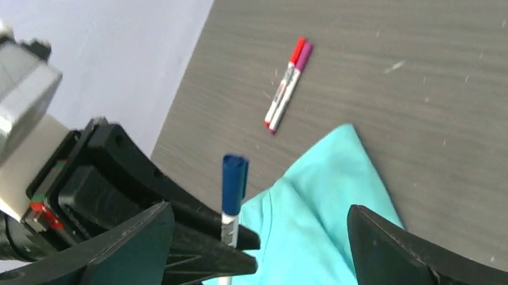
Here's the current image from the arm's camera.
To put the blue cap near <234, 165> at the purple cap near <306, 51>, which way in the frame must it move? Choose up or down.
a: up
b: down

a

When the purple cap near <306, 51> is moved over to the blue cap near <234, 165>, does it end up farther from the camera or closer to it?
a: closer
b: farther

a

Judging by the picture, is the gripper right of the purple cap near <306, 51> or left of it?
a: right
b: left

b

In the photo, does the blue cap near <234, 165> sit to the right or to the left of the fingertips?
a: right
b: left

b

